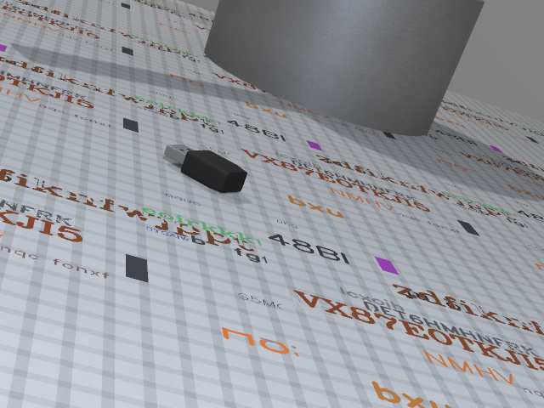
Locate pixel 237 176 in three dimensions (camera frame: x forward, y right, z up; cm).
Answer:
(45.5, -1.4, 1.1)

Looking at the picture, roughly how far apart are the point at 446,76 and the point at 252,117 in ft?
0.58

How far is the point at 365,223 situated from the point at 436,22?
0.808 ft

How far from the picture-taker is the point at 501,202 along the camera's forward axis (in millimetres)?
627

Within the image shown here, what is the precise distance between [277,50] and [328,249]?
0.28 metres

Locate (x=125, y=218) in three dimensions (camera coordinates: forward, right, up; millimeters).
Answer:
(384, -51, -5)

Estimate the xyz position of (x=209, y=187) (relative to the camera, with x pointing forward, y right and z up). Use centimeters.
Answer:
(45.3, -2.5, 0.7)

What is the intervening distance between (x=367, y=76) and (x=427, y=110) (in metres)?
0.06

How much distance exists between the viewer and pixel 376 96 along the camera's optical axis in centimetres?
69.5

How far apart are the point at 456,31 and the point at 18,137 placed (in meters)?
0.36

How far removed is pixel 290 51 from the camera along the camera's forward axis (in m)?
0.69

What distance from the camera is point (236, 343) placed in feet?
1.04

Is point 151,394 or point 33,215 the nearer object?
point 151,394

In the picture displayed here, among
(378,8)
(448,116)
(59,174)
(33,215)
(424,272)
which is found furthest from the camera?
(448,116)

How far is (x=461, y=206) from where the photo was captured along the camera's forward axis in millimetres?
582

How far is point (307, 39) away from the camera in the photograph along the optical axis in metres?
0.68

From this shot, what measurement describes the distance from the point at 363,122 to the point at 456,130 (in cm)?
13.8

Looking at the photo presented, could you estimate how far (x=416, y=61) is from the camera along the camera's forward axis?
2.283 feet

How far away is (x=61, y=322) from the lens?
29.0 cm

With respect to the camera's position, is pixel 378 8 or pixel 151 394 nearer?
pixel 151 394

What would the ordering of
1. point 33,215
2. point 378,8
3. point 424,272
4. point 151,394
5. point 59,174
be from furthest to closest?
point 378,8 > point 424,272 > point 59,174 > point 33,215 > point 151,394

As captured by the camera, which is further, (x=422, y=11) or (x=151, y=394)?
(x=422, y=11)

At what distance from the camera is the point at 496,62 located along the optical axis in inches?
151.83
